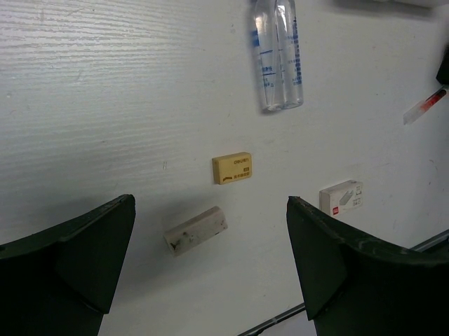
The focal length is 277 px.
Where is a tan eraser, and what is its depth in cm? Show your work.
Location: (232, 168)
Edge pixels: (213, 172), (251, 164)
Size in the image = √((251 − 213)² + (172 − 164)²) = 39 px
Actual size ≈ 3.4 cm
Distance = focal length × actual size / size in the image = 277 × 3.4 / 39 = 24.1 cm
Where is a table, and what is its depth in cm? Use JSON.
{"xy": [189, 189], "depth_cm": 23.3}
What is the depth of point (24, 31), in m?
0.160
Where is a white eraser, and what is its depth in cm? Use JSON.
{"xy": [342, 197], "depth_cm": 30.8}
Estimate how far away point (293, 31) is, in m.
0.213
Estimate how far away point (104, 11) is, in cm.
17.7
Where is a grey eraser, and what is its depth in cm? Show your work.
Location: (197, 230)
Edge pixels: (168, 245), (224, 217)
Size in the image = √((224 − 168)² + (245 − 217)²) = 63 px
Actual size ≈ 5.4 cm
Distance = focal length × actual size / size in the image = 277 × 5.4 / 63 = 23.7 cm
